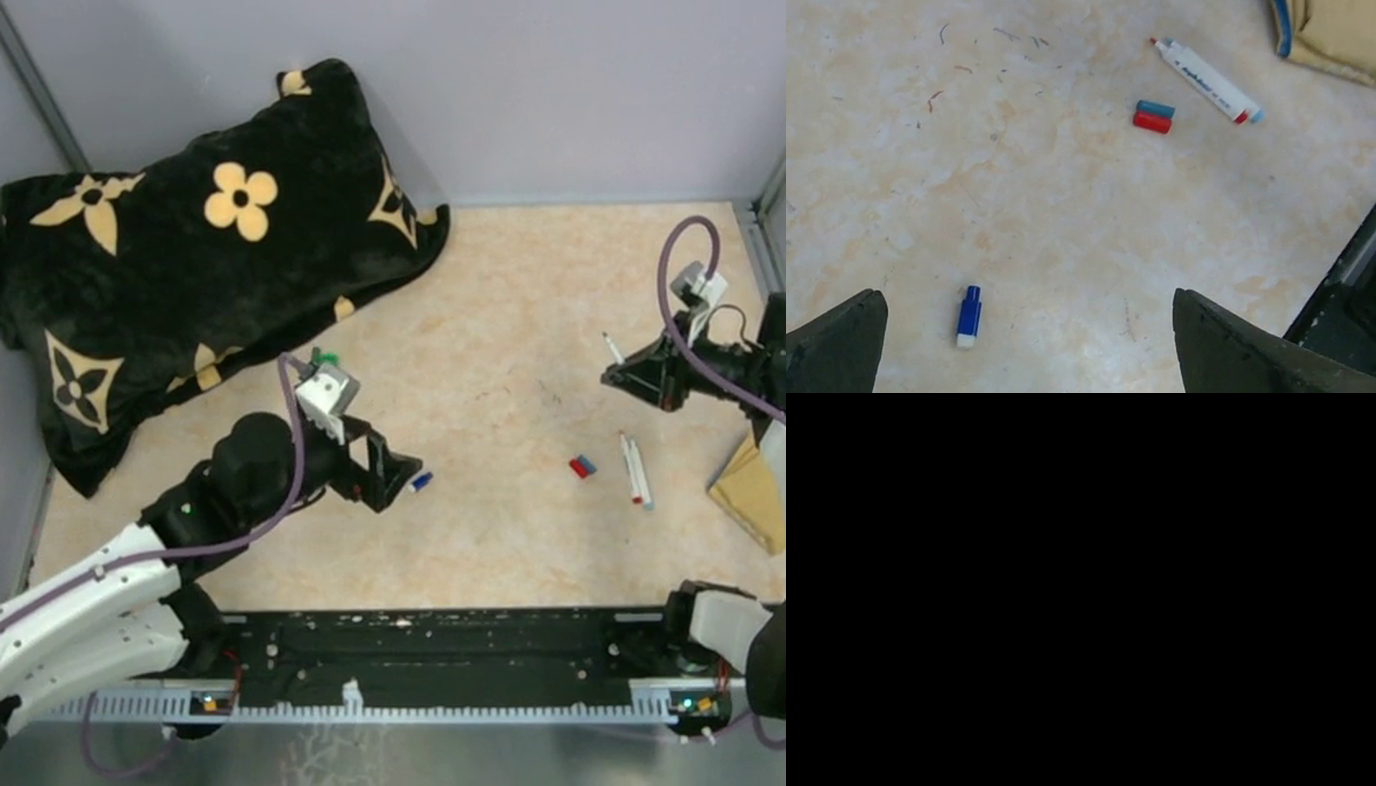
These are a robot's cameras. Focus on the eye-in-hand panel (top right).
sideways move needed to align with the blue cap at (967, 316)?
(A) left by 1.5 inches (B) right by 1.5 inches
(A)
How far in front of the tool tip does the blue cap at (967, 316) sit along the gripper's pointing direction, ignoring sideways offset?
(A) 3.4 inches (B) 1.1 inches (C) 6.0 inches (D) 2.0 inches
(A)
